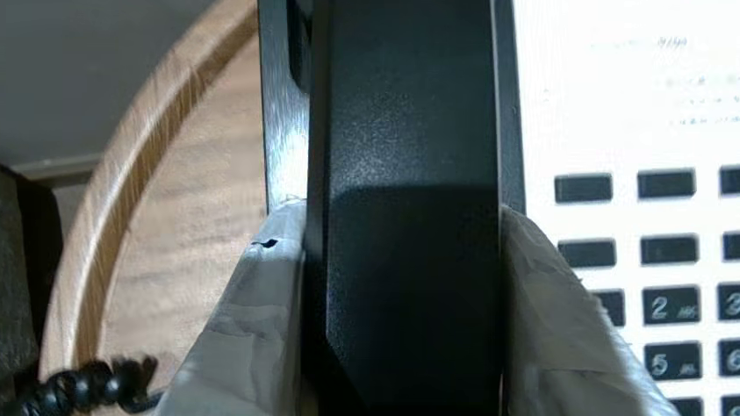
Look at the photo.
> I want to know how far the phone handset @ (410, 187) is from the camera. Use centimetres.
I'd estimate 10.1 centimetres.
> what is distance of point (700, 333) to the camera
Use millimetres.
164 millimetres, roughly.
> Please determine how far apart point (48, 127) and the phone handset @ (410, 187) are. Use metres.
Close to 0.625 metres.
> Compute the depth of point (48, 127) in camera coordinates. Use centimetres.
60.9 centimetres from the camera.
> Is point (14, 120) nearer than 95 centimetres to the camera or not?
Yes
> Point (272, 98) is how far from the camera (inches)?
Depth: 7.7 inches.
